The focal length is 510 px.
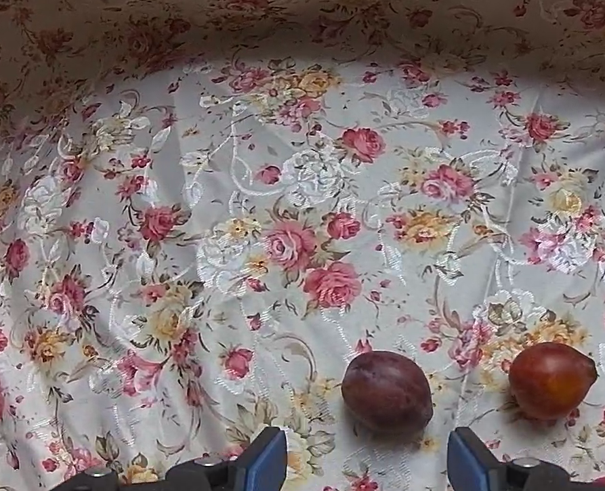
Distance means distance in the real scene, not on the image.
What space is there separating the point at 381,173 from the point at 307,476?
166 millimetres

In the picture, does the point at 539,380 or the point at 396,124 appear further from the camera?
the point at 396,124

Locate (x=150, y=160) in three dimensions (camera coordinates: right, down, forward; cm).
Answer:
(-9.6, -5.6, 30.9)

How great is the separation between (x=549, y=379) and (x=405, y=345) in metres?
0.071

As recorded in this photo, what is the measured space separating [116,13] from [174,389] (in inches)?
10.75

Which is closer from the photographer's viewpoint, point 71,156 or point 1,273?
point 1,273

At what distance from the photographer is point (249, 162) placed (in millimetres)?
296

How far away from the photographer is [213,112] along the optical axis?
0.318 m

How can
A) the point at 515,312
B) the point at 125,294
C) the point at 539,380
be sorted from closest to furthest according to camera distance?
1. the point at 539,380
2. the point at 515,312
3. the point at 125,294

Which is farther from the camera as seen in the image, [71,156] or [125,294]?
[71,156]

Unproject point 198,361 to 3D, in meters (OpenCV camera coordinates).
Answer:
(-0.052, 0.055, 0.238)

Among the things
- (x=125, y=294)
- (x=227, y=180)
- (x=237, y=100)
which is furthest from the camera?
(x=237, y=100)

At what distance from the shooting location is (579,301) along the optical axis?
0.765ft

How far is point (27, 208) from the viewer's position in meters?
0.304

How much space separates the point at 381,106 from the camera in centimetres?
30.2

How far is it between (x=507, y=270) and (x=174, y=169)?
20.0 cm

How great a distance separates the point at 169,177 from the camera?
300 millimetres

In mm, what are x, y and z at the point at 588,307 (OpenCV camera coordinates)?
(147, 29, 231)

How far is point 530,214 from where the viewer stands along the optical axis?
25.8 cm

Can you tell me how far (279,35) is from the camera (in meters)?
0.347

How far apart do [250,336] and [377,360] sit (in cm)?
7.0

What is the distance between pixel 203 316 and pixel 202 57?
7.80 inches

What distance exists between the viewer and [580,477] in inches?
7.65
